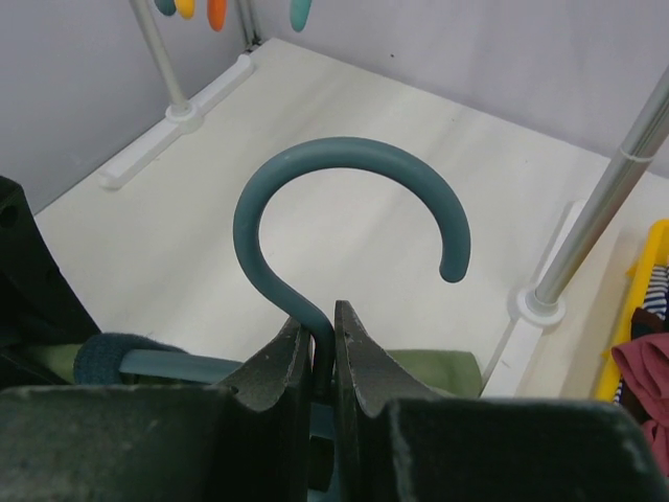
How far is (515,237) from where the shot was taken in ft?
1.82

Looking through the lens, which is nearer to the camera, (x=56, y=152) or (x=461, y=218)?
(x=461, y=218)

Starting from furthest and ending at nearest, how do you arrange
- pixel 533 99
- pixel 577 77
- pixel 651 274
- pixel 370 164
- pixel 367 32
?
pixel 367 32
pixel 533 99
pixel 577 77
pixel 651 274
pixel 370 164

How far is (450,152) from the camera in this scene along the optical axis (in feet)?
2.13

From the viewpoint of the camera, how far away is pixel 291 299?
0.373ft

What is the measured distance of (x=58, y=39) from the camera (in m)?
0.61

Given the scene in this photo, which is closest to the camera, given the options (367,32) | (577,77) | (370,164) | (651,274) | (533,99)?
(370,164)

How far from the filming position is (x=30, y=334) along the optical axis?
161 millimetres

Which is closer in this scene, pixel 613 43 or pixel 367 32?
pixel 613 43

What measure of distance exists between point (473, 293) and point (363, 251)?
0.15m

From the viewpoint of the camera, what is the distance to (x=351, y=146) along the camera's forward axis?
8.6cm

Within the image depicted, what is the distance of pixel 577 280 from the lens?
1.688ft

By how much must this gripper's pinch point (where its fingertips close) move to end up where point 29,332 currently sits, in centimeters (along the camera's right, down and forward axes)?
(-11.7, 1.0, 1.1)

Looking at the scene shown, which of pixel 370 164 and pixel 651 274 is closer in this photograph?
pixel 370 164

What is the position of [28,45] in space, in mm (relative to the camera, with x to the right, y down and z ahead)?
(-440, -300, 583)

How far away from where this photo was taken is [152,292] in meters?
0.54

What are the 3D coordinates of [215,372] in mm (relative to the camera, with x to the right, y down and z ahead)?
(-43, 43, 147)

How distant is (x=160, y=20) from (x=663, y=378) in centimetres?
88.1

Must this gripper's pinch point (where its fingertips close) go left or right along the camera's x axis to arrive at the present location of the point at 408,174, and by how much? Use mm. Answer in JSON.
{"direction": "right", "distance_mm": 19}

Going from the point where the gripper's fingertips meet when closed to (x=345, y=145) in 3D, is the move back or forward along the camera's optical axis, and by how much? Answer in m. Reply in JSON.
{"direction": "back", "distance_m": 0.063}

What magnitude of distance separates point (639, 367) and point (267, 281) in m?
0.41

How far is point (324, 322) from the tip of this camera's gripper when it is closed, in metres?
0.03

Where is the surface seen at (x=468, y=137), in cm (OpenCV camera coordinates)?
(22.0, -19.1, 66.7)

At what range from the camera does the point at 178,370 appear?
148 millimetres

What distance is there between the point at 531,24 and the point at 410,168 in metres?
0.63

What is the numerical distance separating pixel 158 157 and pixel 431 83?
49.1cm

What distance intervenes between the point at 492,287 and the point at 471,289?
0.03 m
